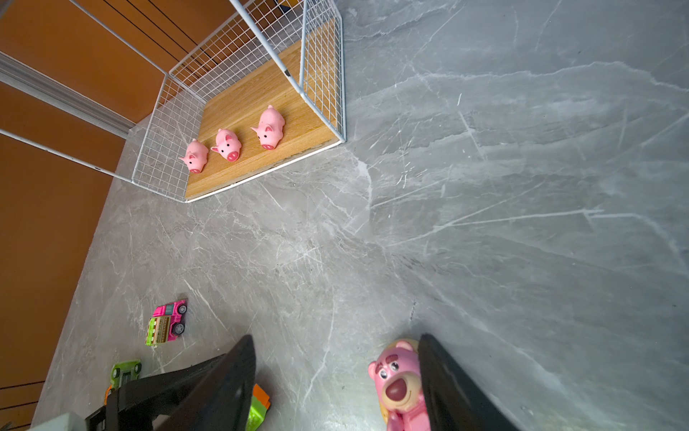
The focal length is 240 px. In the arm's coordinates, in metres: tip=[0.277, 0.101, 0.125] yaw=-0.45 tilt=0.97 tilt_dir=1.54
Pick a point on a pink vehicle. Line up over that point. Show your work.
Pink vehicle: pixel (166, 327)
Where the gripper would land: (409, 329)
Error right in the picture: about -0.300 m
Error up in the picture: about -0.004 m
Picture right, in the arm's axes = (cos(yaw), sin(yaw)) = (cos(-0.45), sin(-0.45)) = (0.900, -0.435)
Picture up, in the arm's axes = (-sin(yaw), cos(yaw)) = (0.435, 0.900)
Move = error right * picture right + error up * picture up = -0.300 * (0.900, -0.435) + (-0.004) * (0.435, 0.900) = (-0.272, 0.127) m
New position = tip + move = (0.277, 0.101) + (-0.272, 0.127) = (0.005, 0.228) m
Distance to move = sqrt((-0.272)^2 + 0.127^2) = 0.300 m
Lined up before the move (within 0.02 m)? 0.300 >= 0.02, so no
